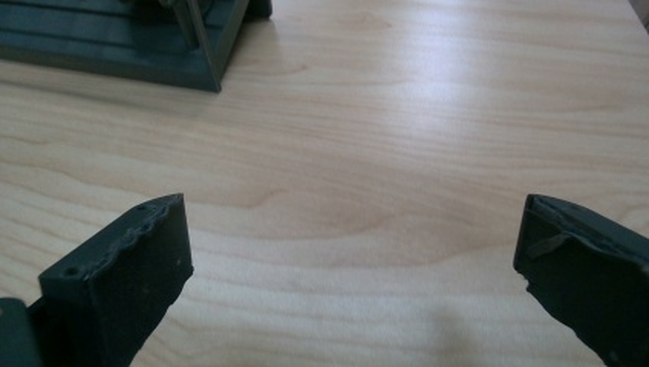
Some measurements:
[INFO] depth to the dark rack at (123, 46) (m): 0.204
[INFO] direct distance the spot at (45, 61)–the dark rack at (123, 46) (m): 0.064
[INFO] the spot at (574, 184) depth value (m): 0.151
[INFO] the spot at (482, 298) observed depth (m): 0.122
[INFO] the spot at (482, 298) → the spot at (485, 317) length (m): 0.007
